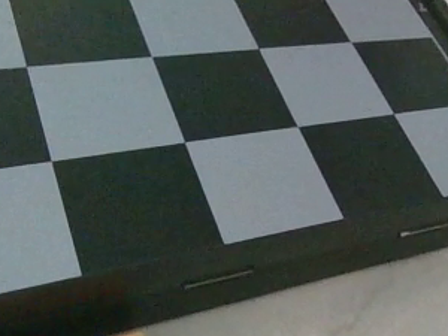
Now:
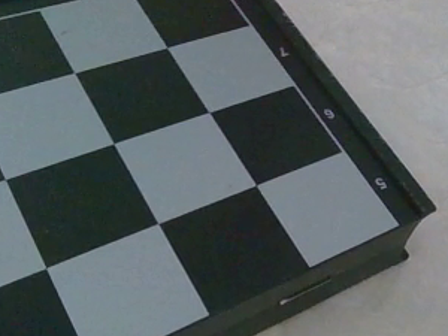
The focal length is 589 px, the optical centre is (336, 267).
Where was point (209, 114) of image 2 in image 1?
[351, 43]
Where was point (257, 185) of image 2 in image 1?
[395, 114]
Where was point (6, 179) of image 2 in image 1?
[152, 57]
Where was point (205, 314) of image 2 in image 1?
[339, 217]
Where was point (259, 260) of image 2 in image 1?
[394, 180]
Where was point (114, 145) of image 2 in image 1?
[258, 50]
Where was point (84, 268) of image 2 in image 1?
[221, 151]
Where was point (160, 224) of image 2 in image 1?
[299, 128]
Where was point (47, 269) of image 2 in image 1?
[185, 143]
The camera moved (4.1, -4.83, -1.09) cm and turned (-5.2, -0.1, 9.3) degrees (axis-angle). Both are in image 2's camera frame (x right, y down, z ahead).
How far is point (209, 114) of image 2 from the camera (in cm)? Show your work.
Match in image 1: (351, 43)
Lens distortion: small
With the camera's turn undone = (351, 43) rotated by (5.2, 0.1, -9.3) degrees = (310, -20)
Parallax in y = -20 - 114 = -134 px
Pixels from centre = -20 - 267 = -287 px
Depth = (focal length * move down - pixels from centre * move ahead) / parallax = (589 * (-4.83) - (-287) * (-1.09)) / (-134) = (-2844.87 - 312.83) / (-134) = -3157.7 / (-134) = 23.6 cm
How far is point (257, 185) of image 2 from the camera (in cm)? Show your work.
Match in image 1: (395, 114)
Lens distortion: small
With the camera's turn undone = (395, 114) rotated by (5.2, 0.1, -9.3) degrees = (367, 48)
Parallax in y = 48 - 185 = -137 px
Pixels from centre = 48 - 267 = -219 px
Depth = (focal length * move down - pixels from centre * move ahead) / parallax = (589 * (-4.83) - (-219) * (-1.09)) / (-137) = (-2844.87 - 238.71) / (-137) = -3083.58 / (-137) = 22.5 cm
